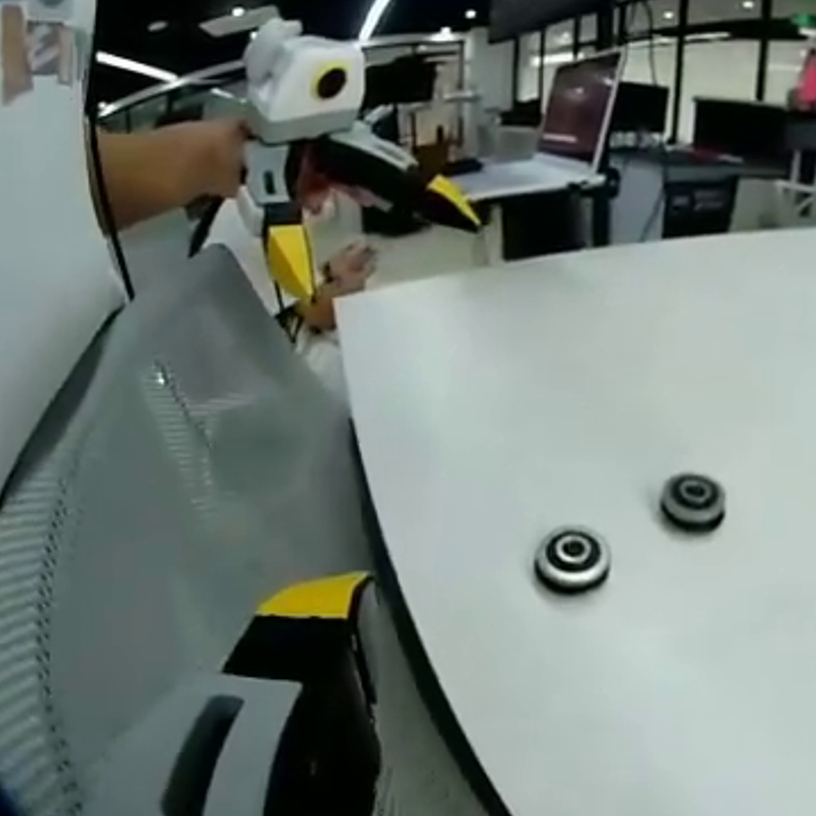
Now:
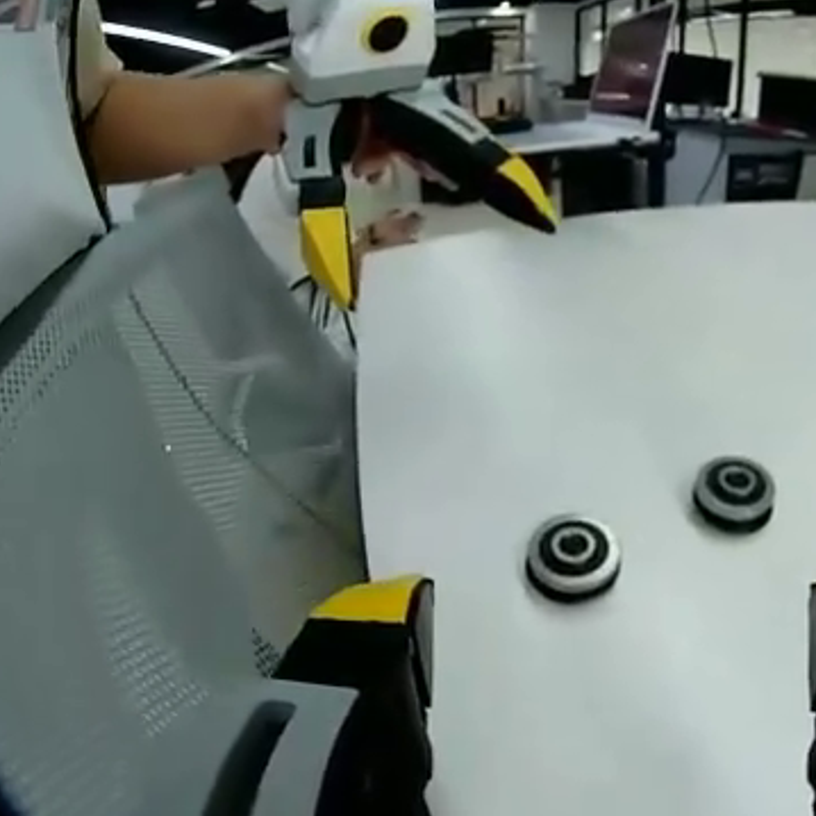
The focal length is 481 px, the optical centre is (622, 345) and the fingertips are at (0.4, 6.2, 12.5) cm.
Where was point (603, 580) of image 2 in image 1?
[598, 576]
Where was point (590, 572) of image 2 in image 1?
[588, 570]
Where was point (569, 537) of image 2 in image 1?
[569, 543]
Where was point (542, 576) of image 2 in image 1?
[549, 574]
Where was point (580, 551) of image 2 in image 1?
[579, 553]
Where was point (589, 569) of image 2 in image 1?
[587, 567]
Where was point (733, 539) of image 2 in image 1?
[694, 538]
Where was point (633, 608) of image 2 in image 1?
[622, 596]
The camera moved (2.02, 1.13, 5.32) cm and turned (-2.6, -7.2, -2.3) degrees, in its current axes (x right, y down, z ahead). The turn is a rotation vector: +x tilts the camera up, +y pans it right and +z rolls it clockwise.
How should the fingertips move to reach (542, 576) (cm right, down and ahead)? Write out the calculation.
In image 1: (549, 574)
Lens distortion: large, but it has little effect on this depth
With the camera's turn undone = (549, 574) rotated by (2.6, 7.2, 2.3) degrees = (602, 543)
Disparity in x = 602 - 542 = 60 px
Pixels from centre = 602 - 622 = -20 px
Depth = (focal length * move right - pixels from centre * move ahead) / disparity = (481 * 2.02 - (-20) * 5.32) / 60 = (971.62 - (-106.4)) / 60 = 1078.02 / 60 = 18.0 cm
Right of the camera: about -3.3 cm
Down from the camera: about 9.5 cm
Offset = (right, down, depth) - fingertips = (-3.3, 9.5, 18.0) - (0.4, 6.2, 12.5) = (-3.7, 3.3, 5.5) cm
Between the fingers? no
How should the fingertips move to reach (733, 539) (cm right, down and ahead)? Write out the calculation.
In image 1: (694, 538)
Lens distortion: large, but it has little effect on this depth
With the camera's turn undone = (694, 538) rotated by (2.6, 7.2, 2.3) degrees = (748, 522)
Disparity in y = 522 - 539 = -17 px
Pixels from centre = 522 - 345 = 177 px
Depth = (focal length * move down - pixels from centre * move ahead) / disparity = (481 * 1.13 - 177 * 5.32) / (-17) = (543.53 - 941.64) / (-17) = -398.11 / (-17) = 23.4 cm
Right of the camera: about 5.8 cm
Down from the camera: about 10.3 cm
Offset = (right, down, depth) - fingertips = (5.8, 10.3, 23.4) - (0.4, 6.2, 12.5) = (5.4, 4.1, 10.9) cm
Between the fingers? no
